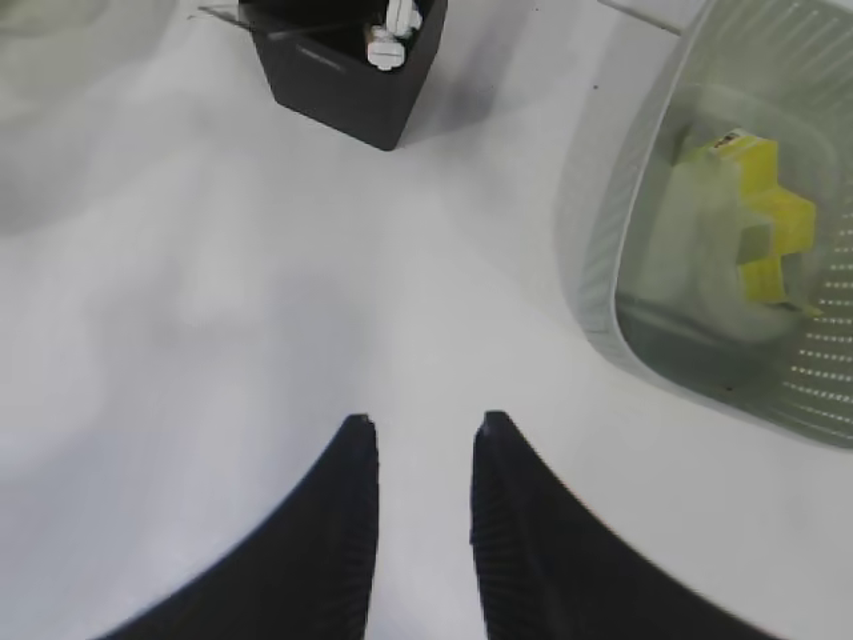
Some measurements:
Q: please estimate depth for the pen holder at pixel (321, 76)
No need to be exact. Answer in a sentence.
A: Relative to the camera, the pen holder sits at a depth of 304mm.
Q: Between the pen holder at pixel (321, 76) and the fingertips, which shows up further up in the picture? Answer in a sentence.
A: The pen holder at pixel (321, 76) is further up in the picture.
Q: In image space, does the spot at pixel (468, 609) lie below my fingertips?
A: Yes.
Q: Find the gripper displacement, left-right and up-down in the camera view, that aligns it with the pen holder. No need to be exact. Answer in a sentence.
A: The gripper is lined up with the pen holder once it moves 42mm to the left and 39mm up.
